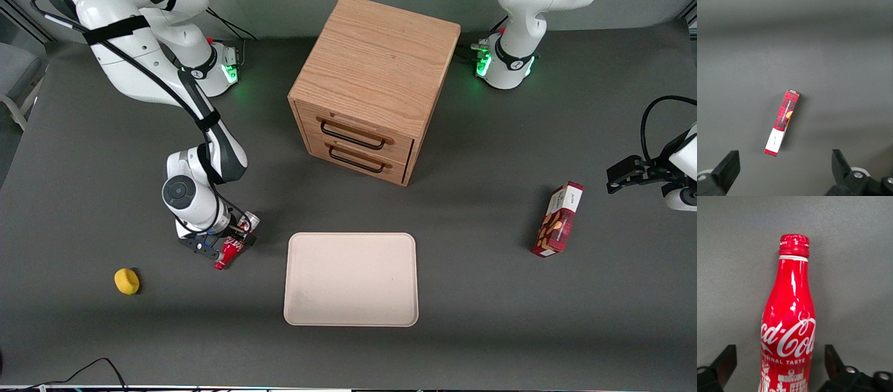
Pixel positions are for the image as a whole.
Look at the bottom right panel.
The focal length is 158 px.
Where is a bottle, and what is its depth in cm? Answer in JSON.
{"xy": [789, 319], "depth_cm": 12.8}
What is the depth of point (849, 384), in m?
0.083
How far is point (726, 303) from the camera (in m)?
0.178
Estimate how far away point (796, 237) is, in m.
0.134
